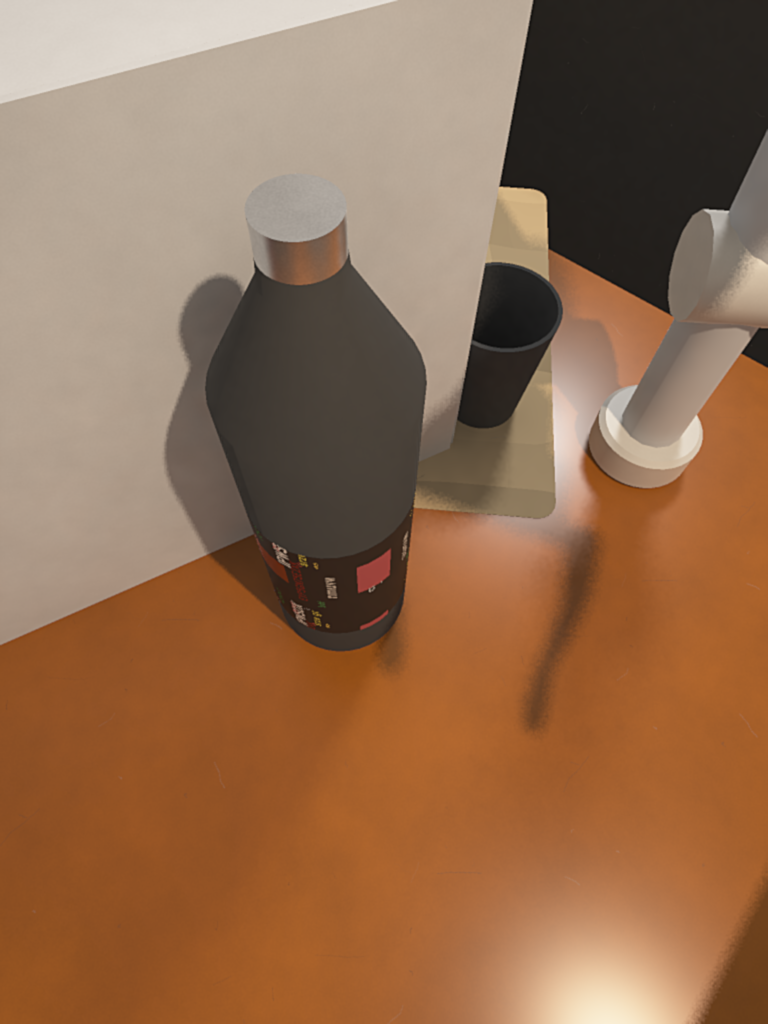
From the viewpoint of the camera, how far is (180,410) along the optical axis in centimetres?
34.8

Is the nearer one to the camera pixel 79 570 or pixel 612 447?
pixel 79 570

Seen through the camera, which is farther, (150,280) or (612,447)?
(612,447)

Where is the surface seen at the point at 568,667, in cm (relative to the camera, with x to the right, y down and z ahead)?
(12.4, 10.4, 44.8)

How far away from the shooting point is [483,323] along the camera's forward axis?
518mm

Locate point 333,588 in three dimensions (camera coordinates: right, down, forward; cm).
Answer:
(-2.6, 4.0, 34.9)

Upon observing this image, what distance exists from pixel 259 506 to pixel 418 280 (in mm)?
154

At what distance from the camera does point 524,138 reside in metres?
0.793

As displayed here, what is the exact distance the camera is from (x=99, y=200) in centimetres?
23.9

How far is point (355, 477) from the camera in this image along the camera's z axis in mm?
255

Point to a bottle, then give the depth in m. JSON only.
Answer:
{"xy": [320, 418], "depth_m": 0.234}

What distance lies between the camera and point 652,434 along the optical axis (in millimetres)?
478

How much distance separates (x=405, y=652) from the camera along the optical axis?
0.451m

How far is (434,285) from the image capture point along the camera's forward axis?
1.187 ft

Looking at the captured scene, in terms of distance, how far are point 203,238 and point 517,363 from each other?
0.245 m

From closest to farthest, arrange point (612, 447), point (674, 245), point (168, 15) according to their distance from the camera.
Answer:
point (168, 15)
point (612, 447)
point (674, 245)

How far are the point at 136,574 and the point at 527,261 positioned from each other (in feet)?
1.459

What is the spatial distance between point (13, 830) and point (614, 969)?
35.5 centimetres
